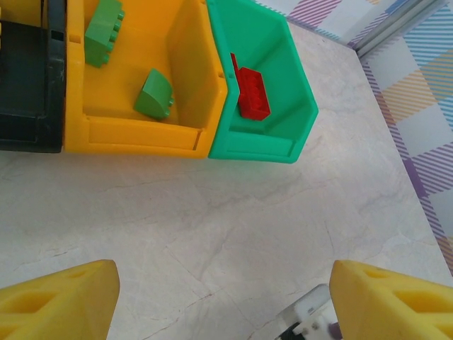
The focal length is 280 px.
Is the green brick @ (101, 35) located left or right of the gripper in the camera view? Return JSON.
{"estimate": "left"}
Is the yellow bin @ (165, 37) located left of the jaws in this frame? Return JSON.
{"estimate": true}
